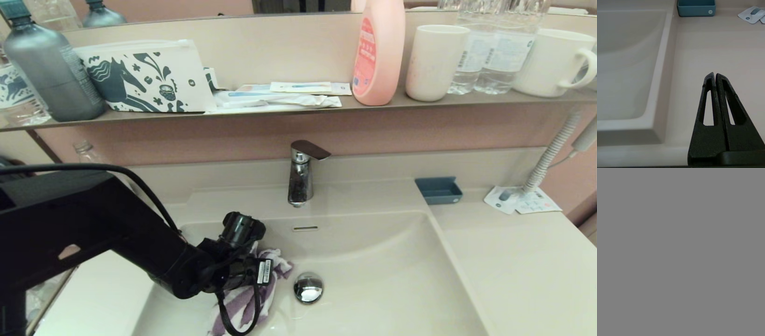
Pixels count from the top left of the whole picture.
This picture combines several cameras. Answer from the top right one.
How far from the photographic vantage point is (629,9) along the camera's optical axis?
1.389 feet

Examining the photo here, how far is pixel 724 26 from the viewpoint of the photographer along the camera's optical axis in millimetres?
430

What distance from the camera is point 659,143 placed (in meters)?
0.250

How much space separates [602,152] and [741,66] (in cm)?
31.1

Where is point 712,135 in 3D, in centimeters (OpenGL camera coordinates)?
(1.6, -2.6, -7.3)

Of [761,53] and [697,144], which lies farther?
[761,53]

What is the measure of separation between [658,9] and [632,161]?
36.2 centimetres

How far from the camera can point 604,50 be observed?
488 mm

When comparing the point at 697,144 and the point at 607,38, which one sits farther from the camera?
the point at 607,38

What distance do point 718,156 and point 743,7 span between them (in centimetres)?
54.1

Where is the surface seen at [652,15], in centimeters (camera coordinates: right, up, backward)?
(-7.5, 18.4, -42.0)

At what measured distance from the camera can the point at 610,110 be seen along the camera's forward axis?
14.00 inches

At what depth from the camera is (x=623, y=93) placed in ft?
1.240

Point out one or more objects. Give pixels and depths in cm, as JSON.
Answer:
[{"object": "basin", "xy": [607, 65], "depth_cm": 46.7}, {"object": "counter", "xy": [753, 69], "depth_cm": 31.9}]

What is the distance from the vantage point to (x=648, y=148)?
0.252 m

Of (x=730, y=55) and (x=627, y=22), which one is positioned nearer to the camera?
(x=730, y=55)

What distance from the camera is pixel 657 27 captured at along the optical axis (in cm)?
43.4

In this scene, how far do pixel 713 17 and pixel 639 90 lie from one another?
31.7 cm
